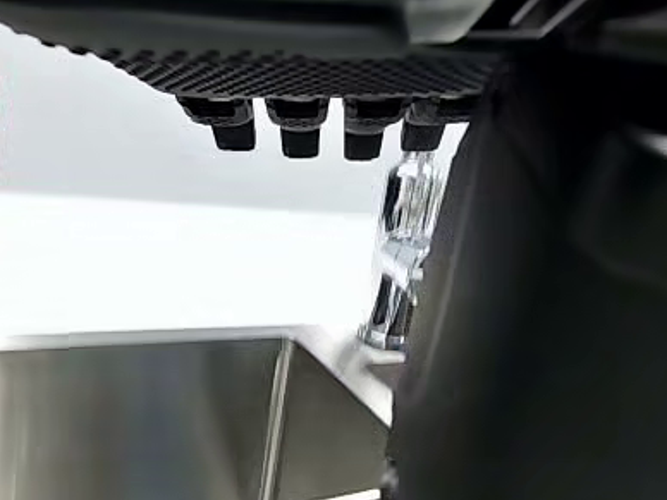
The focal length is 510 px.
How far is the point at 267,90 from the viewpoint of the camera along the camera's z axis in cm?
8.2

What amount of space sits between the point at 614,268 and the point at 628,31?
21 millimetres

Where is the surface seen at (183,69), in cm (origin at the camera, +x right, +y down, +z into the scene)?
(-2.0, -2.4, 6.7)

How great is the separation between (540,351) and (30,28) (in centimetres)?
6.3

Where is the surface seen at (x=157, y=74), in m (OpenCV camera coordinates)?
(-0.025, -0.025, 0.073)

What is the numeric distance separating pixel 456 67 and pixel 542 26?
0.012 m

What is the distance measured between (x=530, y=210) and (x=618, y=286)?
1.0 cm

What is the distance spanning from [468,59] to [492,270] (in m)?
0.023

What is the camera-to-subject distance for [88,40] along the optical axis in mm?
55

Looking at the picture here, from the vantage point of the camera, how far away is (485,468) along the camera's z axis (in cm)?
5.9

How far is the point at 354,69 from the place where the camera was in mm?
62

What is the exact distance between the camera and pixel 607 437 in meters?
0.052

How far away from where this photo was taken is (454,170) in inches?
2.62

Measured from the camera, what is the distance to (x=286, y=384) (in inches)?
15.70

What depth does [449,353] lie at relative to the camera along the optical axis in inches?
2.42

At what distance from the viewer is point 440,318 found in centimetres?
6.3

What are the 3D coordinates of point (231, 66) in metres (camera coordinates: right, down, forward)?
(-0.013, -0.023, 0.064)
